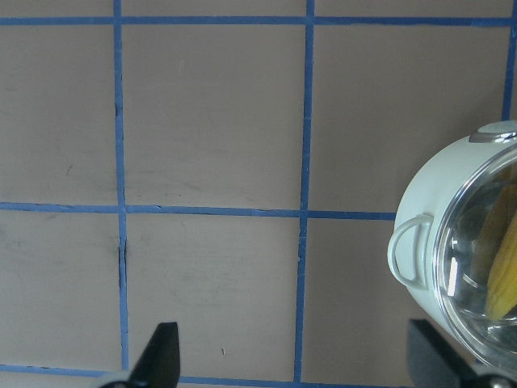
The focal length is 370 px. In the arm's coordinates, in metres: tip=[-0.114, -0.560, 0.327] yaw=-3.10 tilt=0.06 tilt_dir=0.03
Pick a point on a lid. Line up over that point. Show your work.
Lid: pixel (474, 268)
Spot straight below the gripper: (286, 213)
Error right in the image: about 0.219 m
Error up in the image: about -0.059 m
Image right, in the arm's axes = (cos(yaw), sin(yaw)) = (cos(-3.10), sin(-3.10)) = (-0.999, -0.042)
Image up, in the arm's axes = (-sin(yaw), cos(yaw)) = (0.042, -0.999)
Move = error right * image right + error up * image up = 0.219 * (-0.999, -0.042) + (-0.059) * (0.042, -0.999) = (-0.221, 0.050) m
Goal = tip + move = (-0.114, -0.560) + (-0.221, 0.050) = (-0.335, -0.510) m
Length of the move = sqrt((-0.221)^2 + 0.050^2) = 0.227 m
Already lined up (within 0.02 m)? 0.227 >= 0.02, so no
